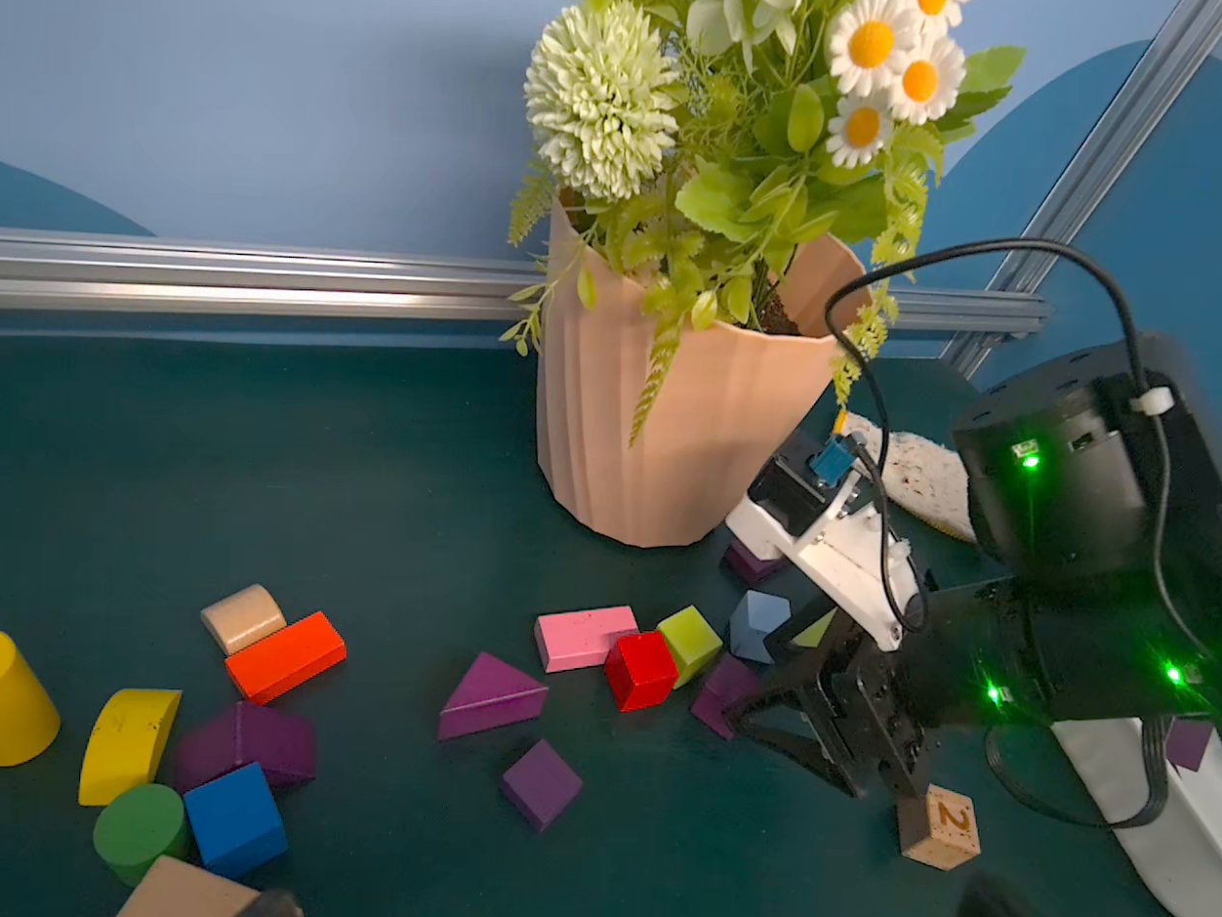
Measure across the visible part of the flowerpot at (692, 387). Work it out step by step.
Physical span ≈ 16.4 cm
Edges: (539, 372), (815, 400)
Span in pixels = sqrt((815 - 539)^2 + (400 - 372)^2) = 277 px
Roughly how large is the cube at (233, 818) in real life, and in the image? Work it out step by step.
Physical span ≈ 3.6 cm
Edges: (219, 779), (252, 867)
Span in pixels = sqrt((252 - 219)^2 + (867 - 779)^2) = 94 px
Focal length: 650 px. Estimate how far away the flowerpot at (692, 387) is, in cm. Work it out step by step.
Distance from the camera = focal length * physical span / span in pixels = 650 * 16.4 / 277 = 38.5 cm
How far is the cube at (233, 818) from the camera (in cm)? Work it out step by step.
Distance from the camera = focal length * physical span / span in pixels = 650 * 3.6 / 94 = 24.9 cm
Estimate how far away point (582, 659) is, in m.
0.378
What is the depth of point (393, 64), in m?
0.406
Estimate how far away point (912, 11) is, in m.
0.186
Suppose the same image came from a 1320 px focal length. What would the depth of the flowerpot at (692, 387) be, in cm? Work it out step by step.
Distance from the camera = focal length * physical span / span in pixels = 1320 * 16.4 / 277 = 78.2 cm
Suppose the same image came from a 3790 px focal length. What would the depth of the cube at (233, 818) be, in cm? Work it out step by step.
Distance from the camera = focal length * physical span / span in pixels = 3790 * 3.6 / 94 = 145.1 cm
